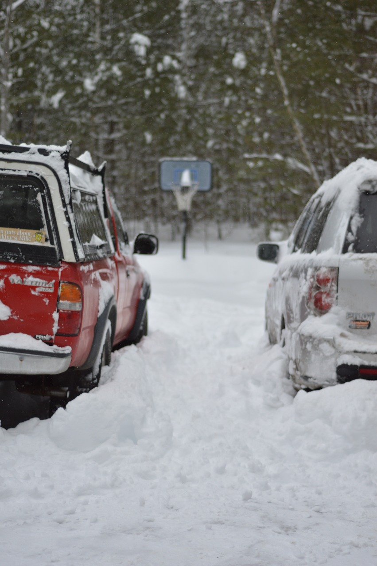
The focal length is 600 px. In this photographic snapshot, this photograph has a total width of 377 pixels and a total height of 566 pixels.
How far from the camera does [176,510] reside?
329cm

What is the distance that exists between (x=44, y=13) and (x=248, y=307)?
17.7m

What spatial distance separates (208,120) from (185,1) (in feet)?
18.9

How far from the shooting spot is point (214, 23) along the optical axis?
3075 centimetres

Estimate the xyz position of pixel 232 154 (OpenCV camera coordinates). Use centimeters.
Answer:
(253, -736, 3412)

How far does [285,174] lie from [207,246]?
12.3 meters

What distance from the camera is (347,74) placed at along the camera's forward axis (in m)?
18.3

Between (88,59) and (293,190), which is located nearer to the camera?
(293,190)

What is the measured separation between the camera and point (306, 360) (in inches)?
181

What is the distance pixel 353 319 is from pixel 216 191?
34.7 m

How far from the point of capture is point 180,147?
3144 cm

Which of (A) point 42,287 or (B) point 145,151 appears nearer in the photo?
(A) point 42,287

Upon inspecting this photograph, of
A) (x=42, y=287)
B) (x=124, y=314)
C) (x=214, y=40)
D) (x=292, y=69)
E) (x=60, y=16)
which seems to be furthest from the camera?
(x=214, y=40)

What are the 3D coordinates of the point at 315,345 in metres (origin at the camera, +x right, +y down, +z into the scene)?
(0.96, 0.47, 4.52)

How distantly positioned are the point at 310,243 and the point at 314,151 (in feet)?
57.4

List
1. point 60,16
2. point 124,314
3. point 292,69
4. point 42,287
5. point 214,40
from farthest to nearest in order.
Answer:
point 214,40
point 60,16
point 292,69
point 124,314
point 42,287

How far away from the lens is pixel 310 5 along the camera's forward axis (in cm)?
1967

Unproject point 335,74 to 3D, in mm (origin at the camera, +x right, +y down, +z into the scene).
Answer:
(4515, -6412, 18375)

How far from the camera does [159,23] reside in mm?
29562

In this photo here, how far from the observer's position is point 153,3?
2883 cm

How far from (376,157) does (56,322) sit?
15734 mm

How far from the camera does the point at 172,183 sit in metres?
21.9

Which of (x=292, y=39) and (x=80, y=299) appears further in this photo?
(x=292, y=39)
